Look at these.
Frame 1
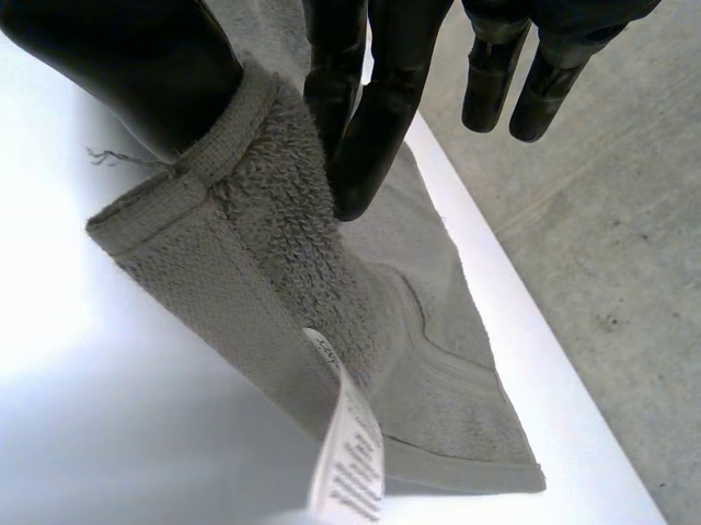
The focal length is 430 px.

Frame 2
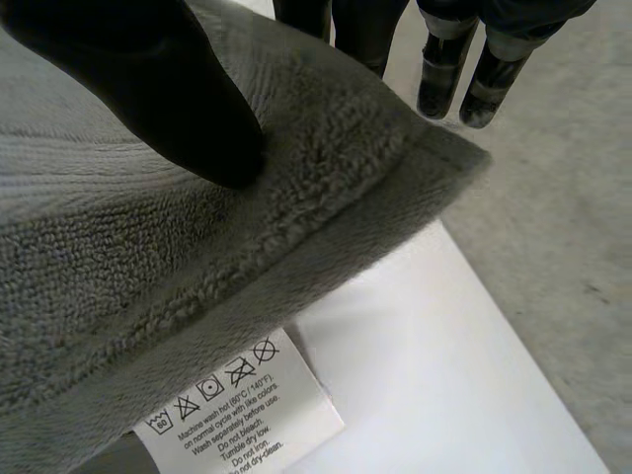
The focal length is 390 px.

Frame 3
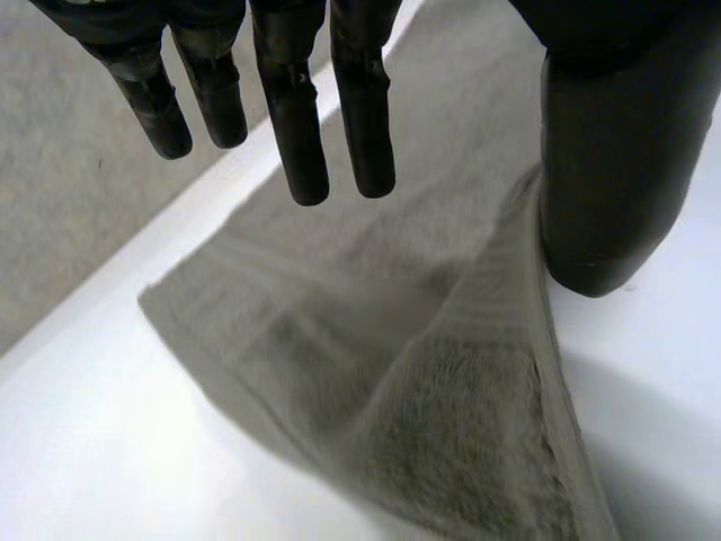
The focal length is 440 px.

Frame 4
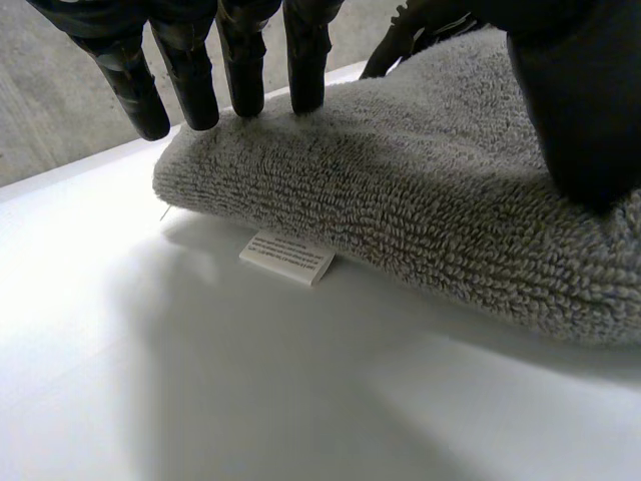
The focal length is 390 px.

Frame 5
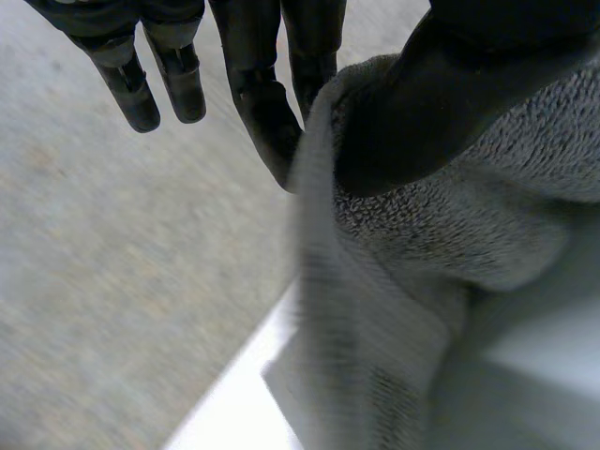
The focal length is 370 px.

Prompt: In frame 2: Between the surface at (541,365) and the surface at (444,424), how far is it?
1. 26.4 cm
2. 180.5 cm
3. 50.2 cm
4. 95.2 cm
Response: 1

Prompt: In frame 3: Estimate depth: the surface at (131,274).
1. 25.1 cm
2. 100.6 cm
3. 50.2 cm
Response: 3

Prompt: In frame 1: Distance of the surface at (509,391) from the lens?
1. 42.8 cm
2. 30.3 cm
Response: 1

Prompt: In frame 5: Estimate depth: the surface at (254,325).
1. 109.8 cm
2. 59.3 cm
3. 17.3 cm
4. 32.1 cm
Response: 2

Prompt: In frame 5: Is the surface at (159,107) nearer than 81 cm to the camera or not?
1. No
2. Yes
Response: 2

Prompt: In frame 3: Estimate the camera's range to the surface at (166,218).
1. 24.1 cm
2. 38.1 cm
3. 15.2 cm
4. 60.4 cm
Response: 4

